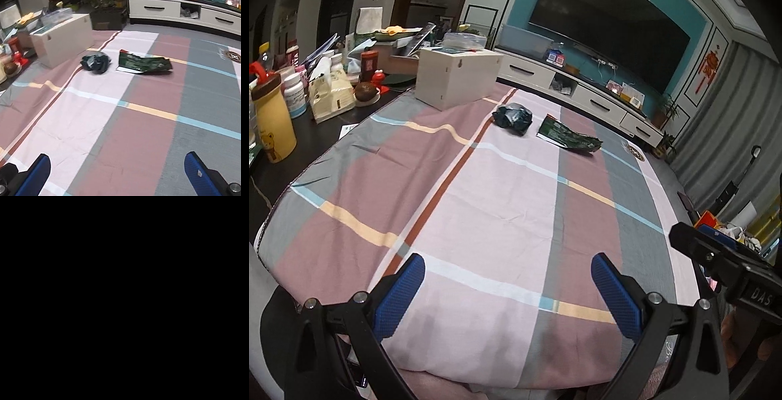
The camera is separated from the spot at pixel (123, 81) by 15 inches.
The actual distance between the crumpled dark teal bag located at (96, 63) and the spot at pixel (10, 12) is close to 23 inches.
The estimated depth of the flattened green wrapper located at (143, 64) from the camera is 15 inches.
